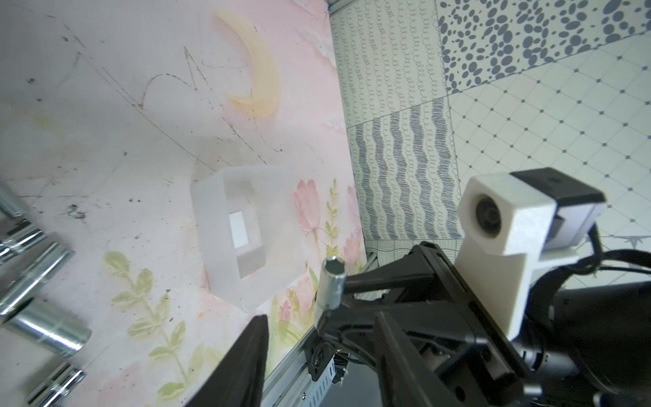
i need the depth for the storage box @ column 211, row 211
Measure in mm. 246 mm.
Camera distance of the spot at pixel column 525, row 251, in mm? 108 mm.
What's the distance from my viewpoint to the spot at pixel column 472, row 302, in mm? 146 mm.
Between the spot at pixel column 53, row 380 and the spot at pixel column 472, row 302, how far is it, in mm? 298 mm.
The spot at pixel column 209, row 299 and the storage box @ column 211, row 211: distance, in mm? 109 mm.
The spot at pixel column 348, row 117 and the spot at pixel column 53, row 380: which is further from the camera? The spot at pixel column 348, row 117.
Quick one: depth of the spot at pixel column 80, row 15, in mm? 206 mm.
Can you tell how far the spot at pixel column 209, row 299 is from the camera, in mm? 279 mm.
